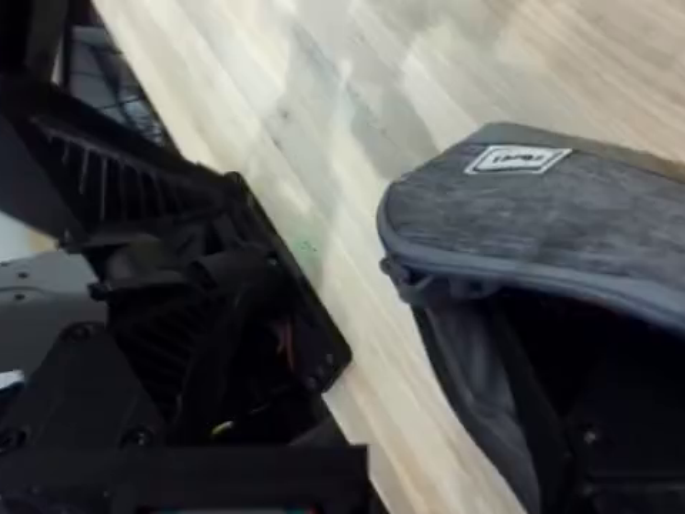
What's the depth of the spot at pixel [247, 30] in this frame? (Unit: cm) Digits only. 40.7
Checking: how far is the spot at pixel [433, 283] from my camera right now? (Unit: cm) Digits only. 17.8
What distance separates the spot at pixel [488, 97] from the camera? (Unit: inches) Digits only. 10.0
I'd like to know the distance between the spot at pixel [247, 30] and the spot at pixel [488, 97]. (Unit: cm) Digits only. 23.3
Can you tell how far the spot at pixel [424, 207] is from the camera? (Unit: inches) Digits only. 8.0
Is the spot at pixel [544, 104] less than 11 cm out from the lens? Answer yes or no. no
